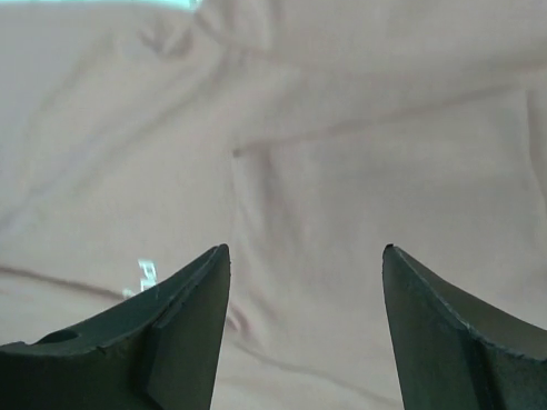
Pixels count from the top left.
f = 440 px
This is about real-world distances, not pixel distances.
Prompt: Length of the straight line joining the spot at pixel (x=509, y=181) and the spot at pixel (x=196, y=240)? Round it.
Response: 19 cm

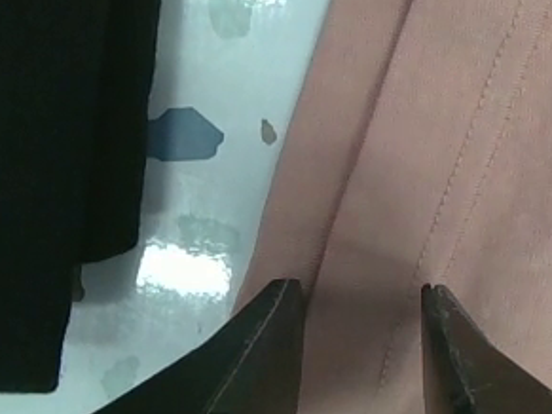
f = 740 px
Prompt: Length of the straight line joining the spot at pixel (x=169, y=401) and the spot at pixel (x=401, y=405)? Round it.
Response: 8 cm

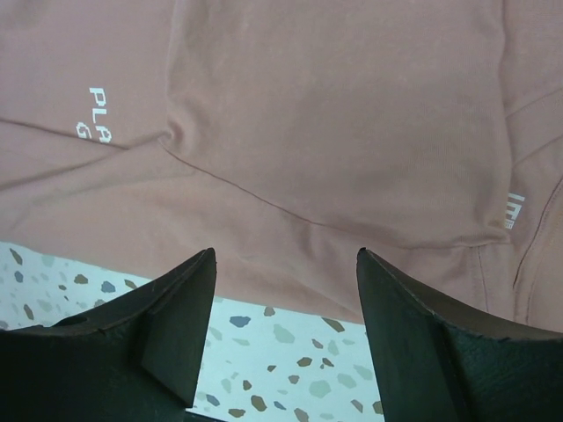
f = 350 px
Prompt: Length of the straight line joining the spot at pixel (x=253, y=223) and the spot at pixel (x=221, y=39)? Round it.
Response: 12 cm

